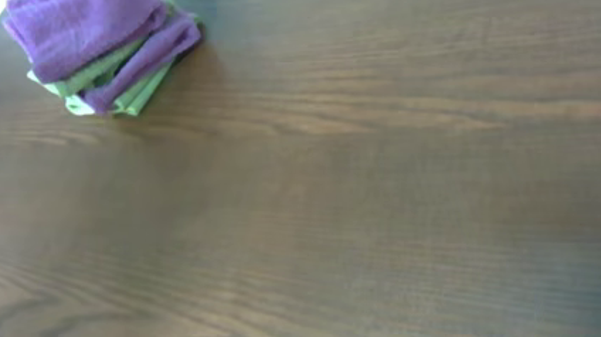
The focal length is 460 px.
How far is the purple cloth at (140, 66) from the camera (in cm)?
50.5
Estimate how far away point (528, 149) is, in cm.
31.2
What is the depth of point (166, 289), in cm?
38.2
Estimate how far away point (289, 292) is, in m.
0.33
